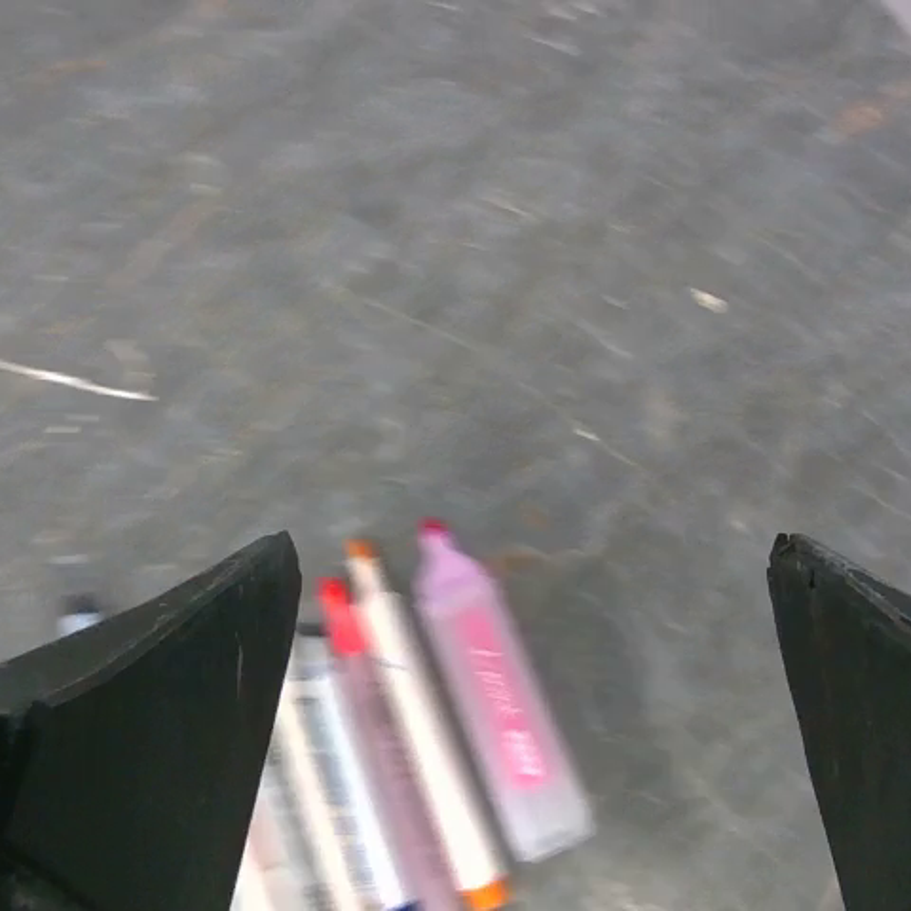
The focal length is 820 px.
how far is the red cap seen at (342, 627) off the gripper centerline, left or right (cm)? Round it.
6 cm left
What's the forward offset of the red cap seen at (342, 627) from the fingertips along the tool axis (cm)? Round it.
3 cm
